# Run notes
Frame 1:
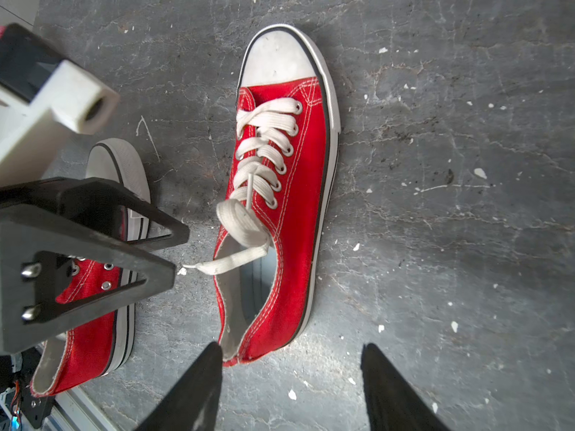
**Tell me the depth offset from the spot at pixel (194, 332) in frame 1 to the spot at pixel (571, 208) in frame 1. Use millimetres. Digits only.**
-107

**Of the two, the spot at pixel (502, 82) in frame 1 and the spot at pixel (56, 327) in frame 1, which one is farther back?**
spot at pixel (502, 82) in frame 1

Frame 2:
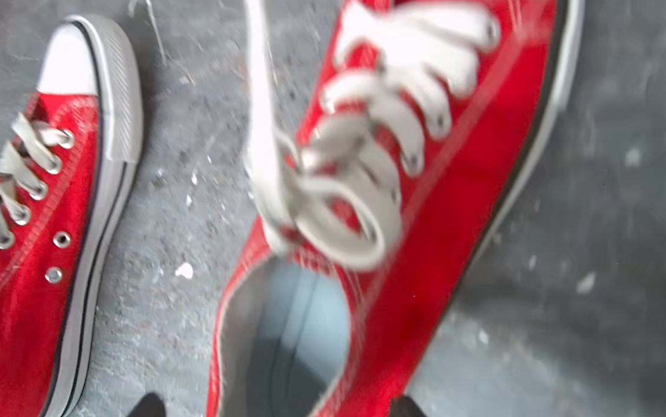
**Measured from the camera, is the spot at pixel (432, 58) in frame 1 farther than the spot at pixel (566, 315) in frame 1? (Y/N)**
Y.

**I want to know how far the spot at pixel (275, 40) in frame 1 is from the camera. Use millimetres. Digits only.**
192

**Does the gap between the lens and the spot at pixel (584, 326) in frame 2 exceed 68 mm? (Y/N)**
Y.

